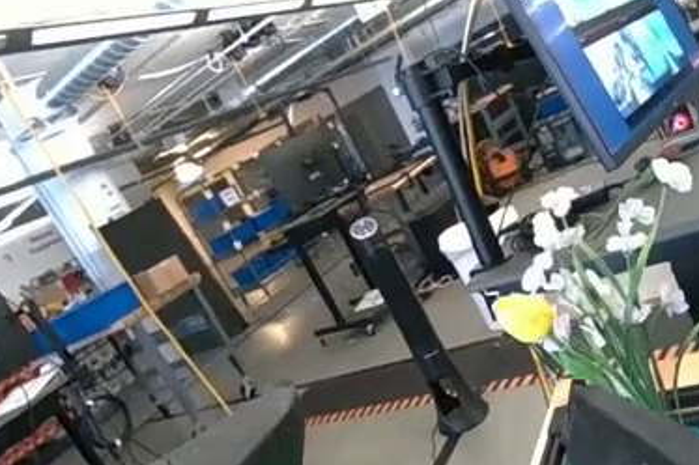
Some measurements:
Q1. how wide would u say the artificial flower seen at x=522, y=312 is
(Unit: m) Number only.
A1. 0.042

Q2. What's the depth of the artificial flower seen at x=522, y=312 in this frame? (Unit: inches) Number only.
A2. 17.2

